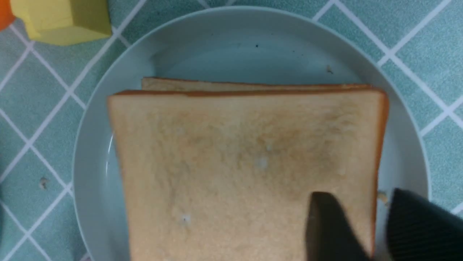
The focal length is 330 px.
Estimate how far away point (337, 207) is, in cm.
10.3
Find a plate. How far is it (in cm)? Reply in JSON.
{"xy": [92, 163], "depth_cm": 19.7}
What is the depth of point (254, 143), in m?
0.140
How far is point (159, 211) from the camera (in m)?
0.148
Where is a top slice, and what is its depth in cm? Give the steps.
Pixel: (235, 166)
Edge pixels: (121, 169), (377, 169)
Size in the image = 377 - 121 = 256 px
Real size ≈ 11.2 cm
Depth = focal length · real size / size in the image = 330 · 11.2 / 256 = 14.4 cm
